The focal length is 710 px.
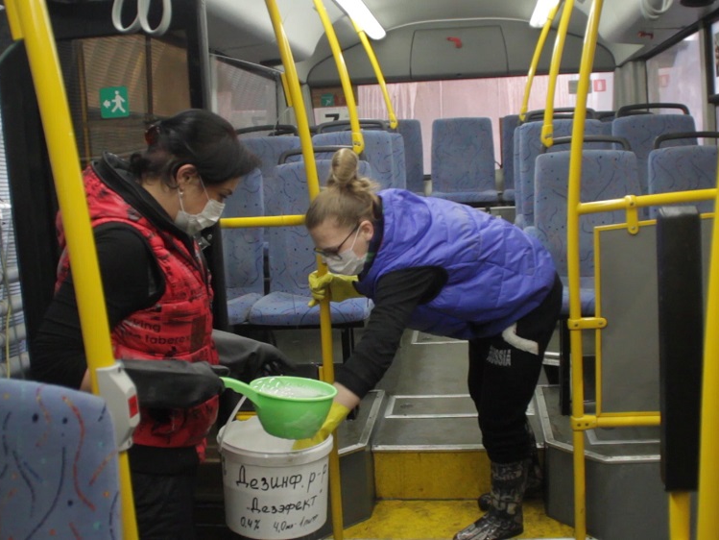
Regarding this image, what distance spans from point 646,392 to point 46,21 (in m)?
2.19

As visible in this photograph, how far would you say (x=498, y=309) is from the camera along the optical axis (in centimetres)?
223

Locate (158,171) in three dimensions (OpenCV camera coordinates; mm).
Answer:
(-424, -209, 1541)

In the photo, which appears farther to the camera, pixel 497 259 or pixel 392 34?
pixel 392 34

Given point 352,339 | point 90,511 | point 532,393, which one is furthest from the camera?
point 352,339

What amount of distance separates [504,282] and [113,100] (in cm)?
128

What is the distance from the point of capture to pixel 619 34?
6.23m

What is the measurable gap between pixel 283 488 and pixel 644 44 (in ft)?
20.3

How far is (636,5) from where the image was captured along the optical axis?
17.9ft

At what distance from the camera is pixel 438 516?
2.76 m

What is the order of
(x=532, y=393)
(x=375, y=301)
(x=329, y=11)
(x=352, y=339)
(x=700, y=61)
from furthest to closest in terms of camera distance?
(x=329, y=11) > (x=700, y=61) > (x=352, y=339) > (x=532, y=393) > (x=375, y=301)

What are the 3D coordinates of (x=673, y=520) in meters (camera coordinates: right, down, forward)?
(0.46, 0.37, 1.02)

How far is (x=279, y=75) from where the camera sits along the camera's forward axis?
6.95m

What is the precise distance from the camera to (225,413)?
2596 millimetres

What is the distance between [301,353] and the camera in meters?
4.20

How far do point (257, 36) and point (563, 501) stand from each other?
443 centimetres

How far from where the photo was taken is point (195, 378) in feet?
4.75

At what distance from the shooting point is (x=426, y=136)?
28.1ft

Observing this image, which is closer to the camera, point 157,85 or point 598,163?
point 157,85

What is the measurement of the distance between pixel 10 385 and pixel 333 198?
1.13m

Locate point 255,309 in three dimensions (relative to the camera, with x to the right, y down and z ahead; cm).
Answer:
(-49, 19, 342)

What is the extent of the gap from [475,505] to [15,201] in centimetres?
201

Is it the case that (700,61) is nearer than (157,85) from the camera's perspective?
No
